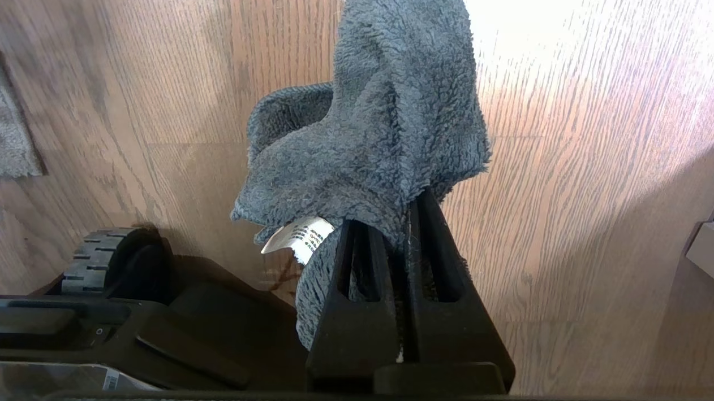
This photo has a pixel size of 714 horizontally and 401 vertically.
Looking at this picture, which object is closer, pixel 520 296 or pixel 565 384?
pixel 520 296

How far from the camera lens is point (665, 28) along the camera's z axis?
396mm

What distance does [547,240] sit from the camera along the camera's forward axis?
20.31 inches

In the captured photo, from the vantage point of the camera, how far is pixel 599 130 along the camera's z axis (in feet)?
1.460

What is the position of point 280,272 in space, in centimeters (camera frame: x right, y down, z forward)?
(-11.6, 11.0, 55.3)

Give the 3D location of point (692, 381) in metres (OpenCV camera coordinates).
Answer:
(0.603, 0.325, 0.641)

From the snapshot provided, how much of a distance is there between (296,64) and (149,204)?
290 mm

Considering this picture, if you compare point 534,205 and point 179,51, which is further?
point 534,205

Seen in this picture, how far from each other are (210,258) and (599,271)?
58.7cm

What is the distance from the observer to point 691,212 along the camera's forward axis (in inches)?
19.62

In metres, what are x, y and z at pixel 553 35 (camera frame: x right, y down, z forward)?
(0.217, -0.183, 0.397)

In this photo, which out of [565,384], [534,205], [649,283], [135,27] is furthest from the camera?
[565,384]

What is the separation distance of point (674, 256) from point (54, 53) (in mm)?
868

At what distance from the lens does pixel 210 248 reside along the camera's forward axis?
54.1cm

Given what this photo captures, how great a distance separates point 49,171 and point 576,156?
700 millimetres

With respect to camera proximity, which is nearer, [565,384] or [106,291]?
[106,291]

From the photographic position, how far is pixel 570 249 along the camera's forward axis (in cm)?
52.3

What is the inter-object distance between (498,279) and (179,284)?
48.1 cm

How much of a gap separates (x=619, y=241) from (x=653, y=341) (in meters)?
0.233

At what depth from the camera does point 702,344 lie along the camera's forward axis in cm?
60.3

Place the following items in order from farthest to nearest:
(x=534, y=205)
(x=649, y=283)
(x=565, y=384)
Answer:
(x=565, y=384), (x=649, y=283), (x=534, y=205)

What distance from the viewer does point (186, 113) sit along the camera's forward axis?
452 mm

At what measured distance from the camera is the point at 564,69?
413 mm
